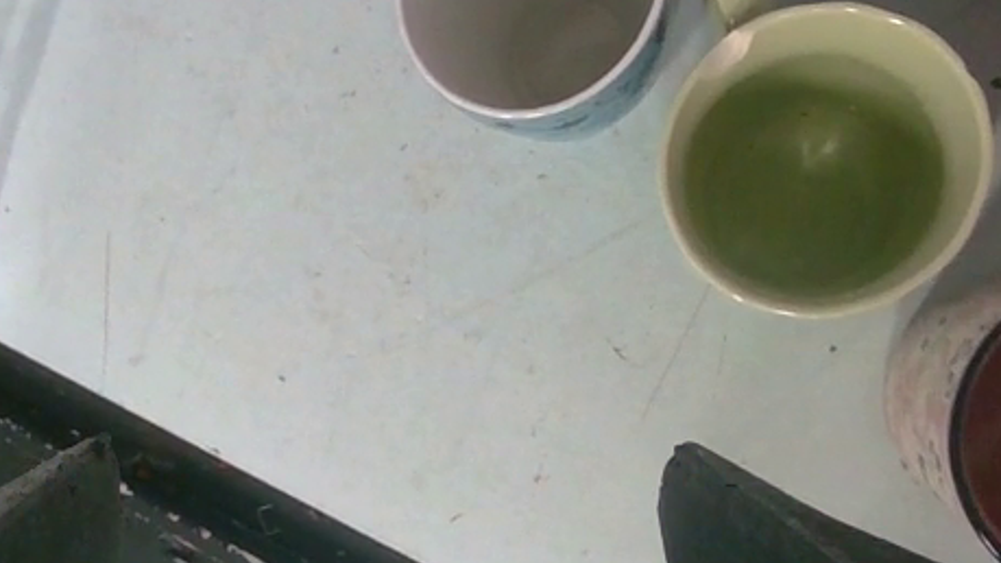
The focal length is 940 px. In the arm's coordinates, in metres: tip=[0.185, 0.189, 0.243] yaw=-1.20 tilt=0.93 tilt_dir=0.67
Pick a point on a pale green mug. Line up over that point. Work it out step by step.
Pale green mug: at (829, 134)
Spot straight below the gripper: (609, 384)
Error right in the image ≈ 0.078 m
Error up in the image ≈ 0.092 m
Image right, in the arm's axes = (cos(yaw), sin(yaw)) = (cos(-1.20), sin(-1.20)) = (0.362, -0.932)
Image up, in the arm's axes = (-sin(yaw), cos(yaw)) = (0.932, 0.362)
Move = error right * image right + error up * image up = 0.078 * (0.362, -0.932) + 0.092 * (0.932, 0.362) = (0.114, -0.039) m
New position = tip + move = (0.185, 0.189) + (0.114, -0.039) = (0.299, 0.150) m
Distance to move = sqrt(0.114^2 + (-0.039)^2) = 0.120 m
Lined up already (within 0.02 m)? 0.120 >= 0.02, so no
